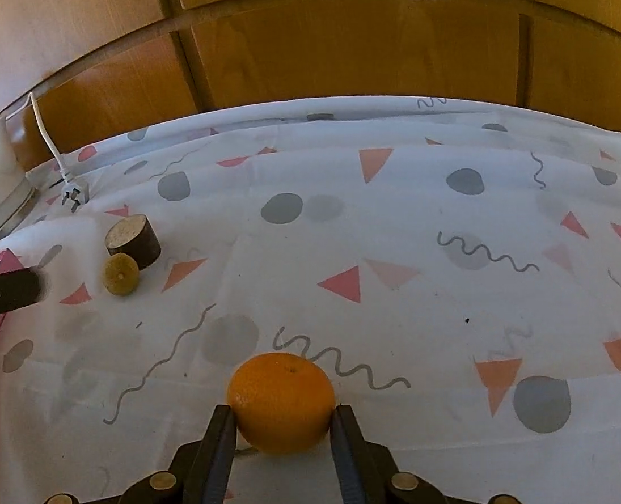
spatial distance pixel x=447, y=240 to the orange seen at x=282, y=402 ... 0.153 m
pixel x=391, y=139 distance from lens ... 0.316 m
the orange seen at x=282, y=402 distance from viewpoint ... 0.101 m
